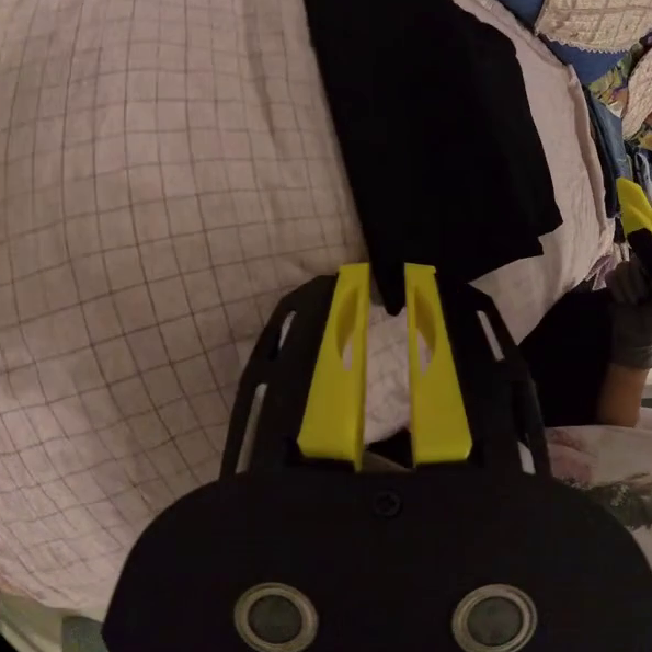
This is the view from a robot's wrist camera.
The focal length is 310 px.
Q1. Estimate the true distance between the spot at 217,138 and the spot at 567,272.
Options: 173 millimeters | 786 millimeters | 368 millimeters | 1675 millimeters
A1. 786 millimeters

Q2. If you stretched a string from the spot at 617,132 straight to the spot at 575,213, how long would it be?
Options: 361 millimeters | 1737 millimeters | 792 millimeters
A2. 792 millimeters

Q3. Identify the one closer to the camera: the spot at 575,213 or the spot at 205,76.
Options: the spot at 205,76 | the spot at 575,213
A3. the spot at 205,76

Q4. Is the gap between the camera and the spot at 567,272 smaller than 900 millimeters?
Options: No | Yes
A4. Yes

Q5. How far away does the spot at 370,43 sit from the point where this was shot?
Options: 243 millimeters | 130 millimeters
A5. 243 millimeters

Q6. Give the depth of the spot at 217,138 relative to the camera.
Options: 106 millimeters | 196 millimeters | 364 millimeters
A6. 196 millimeters

